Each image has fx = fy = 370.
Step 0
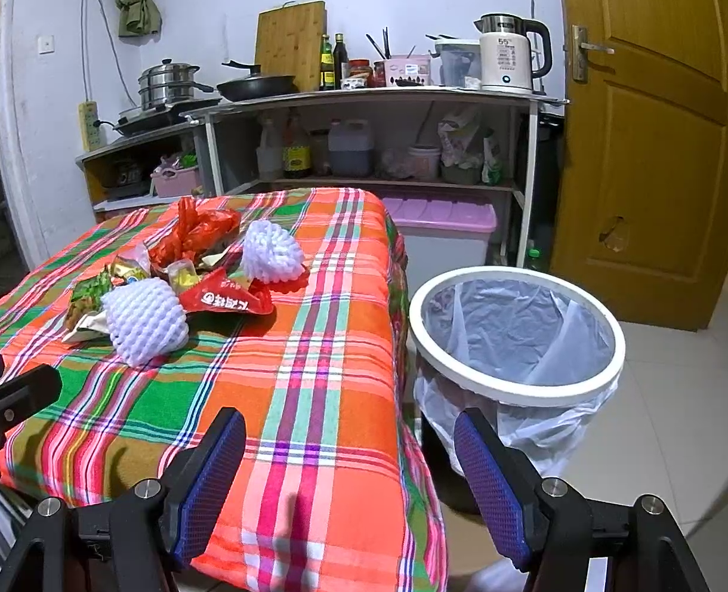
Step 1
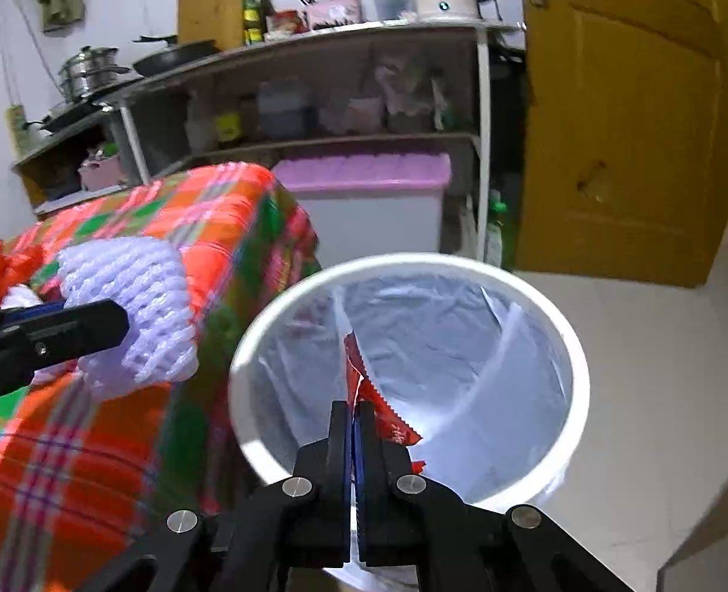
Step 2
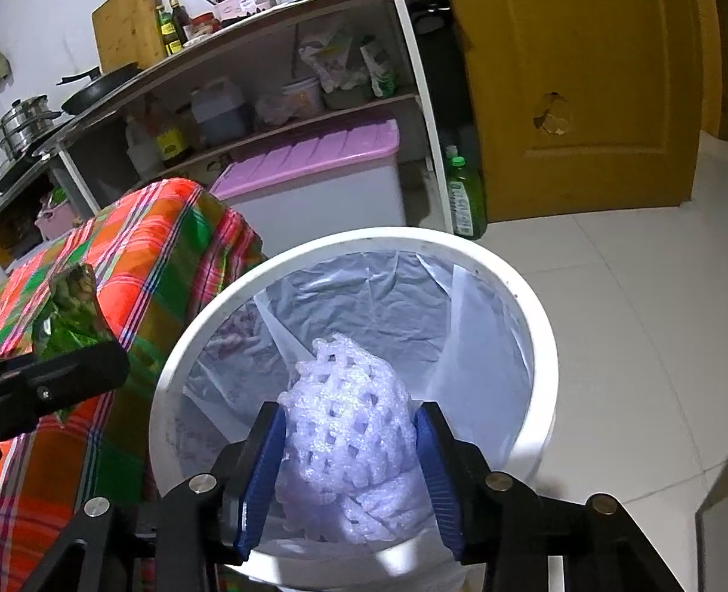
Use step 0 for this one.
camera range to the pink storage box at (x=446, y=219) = 110 cm
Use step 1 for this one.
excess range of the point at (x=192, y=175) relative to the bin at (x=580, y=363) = 26 cm
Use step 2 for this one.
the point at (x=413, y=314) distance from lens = 31 cm
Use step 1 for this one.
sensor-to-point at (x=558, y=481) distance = 16 cm
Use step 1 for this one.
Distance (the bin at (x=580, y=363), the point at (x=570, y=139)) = 87 cm
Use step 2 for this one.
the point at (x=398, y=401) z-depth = 12 cm
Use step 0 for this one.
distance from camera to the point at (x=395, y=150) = 130 cm
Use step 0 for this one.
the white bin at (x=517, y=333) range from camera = 49 cm
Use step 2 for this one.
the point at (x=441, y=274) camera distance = 26 cm
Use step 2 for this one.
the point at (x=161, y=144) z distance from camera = 106 cm
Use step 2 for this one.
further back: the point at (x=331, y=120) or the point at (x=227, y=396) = the point at (x=331, y=120)
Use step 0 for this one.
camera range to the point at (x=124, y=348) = 23 cm
